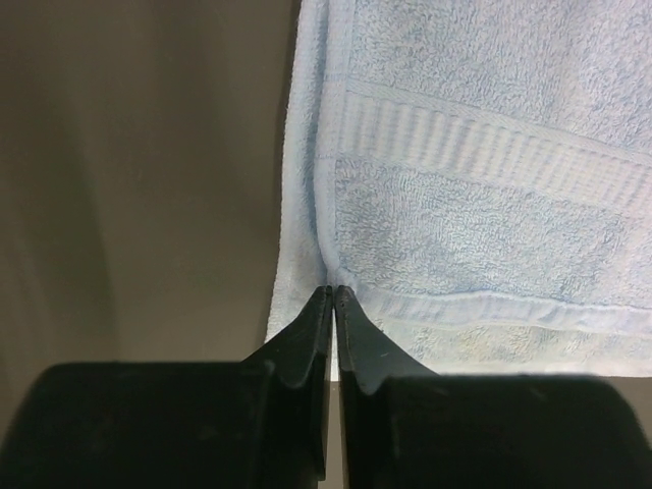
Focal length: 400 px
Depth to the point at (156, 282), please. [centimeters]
14.6 centimeters.
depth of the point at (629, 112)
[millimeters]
145 millimeters.
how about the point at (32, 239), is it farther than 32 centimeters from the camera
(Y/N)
N.
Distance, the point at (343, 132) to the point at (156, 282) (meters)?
0.086 meters.
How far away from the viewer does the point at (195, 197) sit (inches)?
5.2 inches.
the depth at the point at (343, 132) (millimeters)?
132 millimeters.
